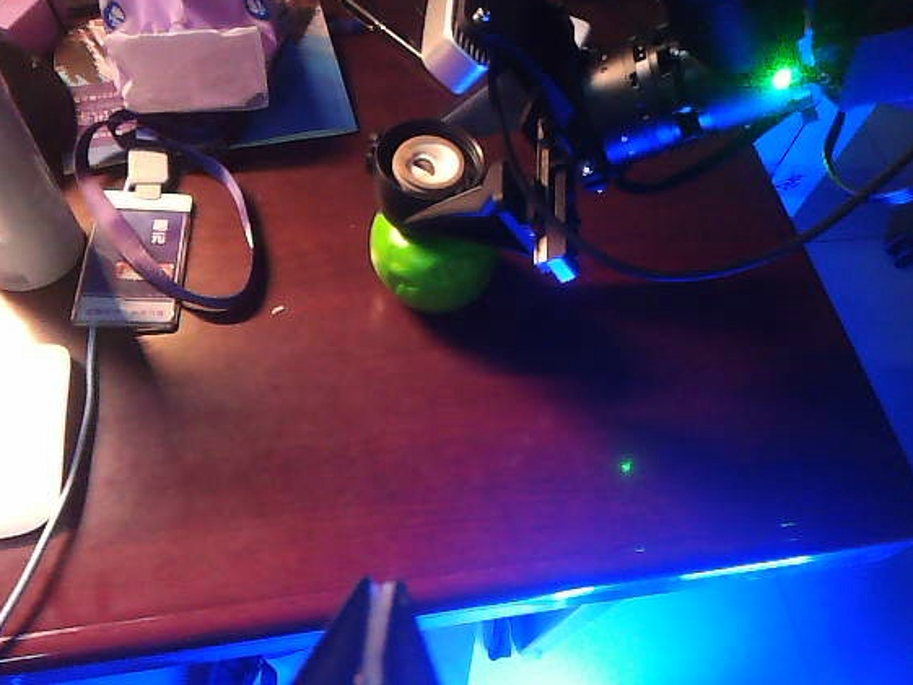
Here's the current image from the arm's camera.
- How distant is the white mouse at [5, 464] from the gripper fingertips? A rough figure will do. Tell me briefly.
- Looks like 385 millimetres.
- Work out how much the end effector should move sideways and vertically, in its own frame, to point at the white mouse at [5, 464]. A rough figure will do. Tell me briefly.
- It's 233 millimetres left and 193 millimetres down.
